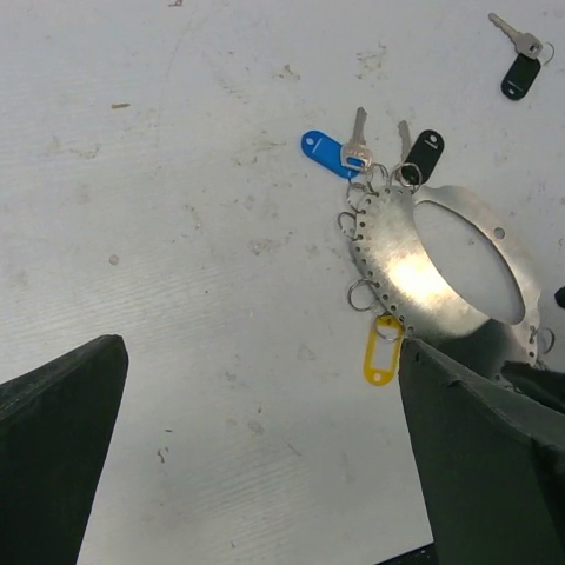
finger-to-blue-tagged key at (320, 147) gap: 25.6cm
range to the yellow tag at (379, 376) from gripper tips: 22.4cm
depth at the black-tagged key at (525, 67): 41.5cm
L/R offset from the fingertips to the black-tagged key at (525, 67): 20.4cm to the right
